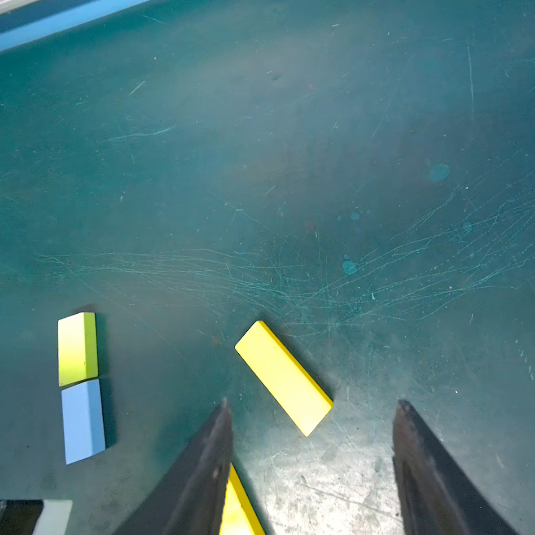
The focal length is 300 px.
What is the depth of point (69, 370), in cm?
29.1
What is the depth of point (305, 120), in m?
0.322
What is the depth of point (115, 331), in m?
0.307
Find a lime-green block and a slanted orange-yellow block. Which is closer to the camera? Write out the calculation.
Lime-green block: pixel (77, 328), depth: about 30.0 cm
Slanted orange-yellow block: pixel (271, 361), depth: about 25.9 cm
Depths: 25.9 < 30.0
Answer: slanted orange-yellow block
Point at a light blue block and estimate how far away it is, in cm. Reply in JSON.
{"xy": [80, 399], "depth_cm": 28.3}
